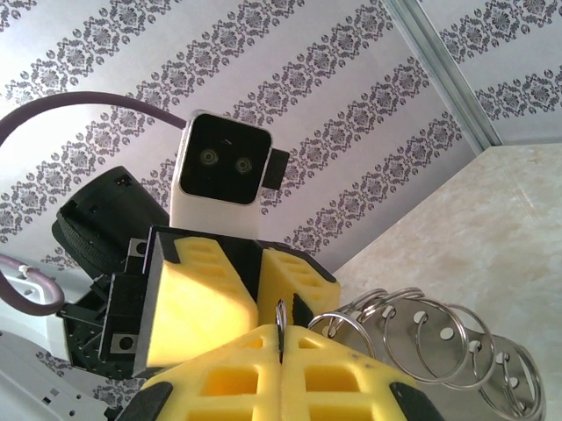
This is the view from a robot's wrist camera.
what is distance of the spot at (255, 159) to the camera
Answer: 18.3 centimetres
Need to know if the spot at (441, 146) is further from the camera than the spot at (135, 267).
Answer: Yes
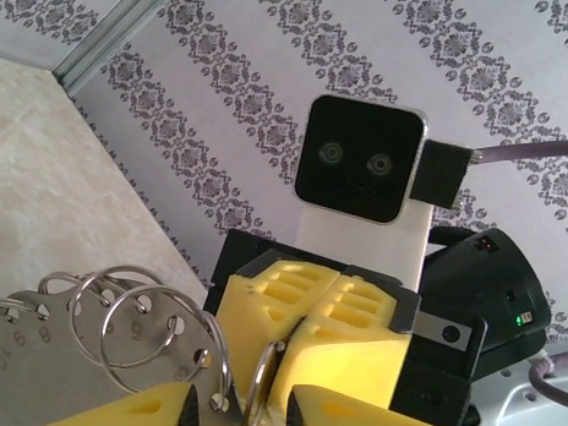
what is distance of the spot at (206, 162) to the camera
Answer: 76.3 centimetres
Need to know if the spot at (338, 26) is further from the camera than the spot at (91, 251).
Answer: Yes
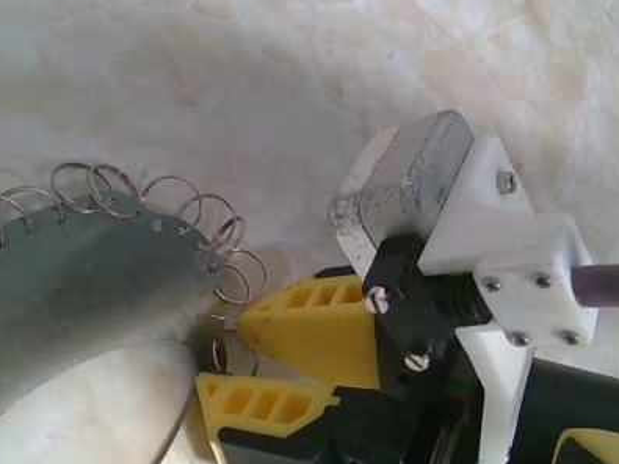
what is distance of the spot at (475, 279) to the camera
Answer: 12.4 centimetres
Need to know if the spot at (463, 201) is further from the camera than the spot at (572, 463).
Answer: Yes
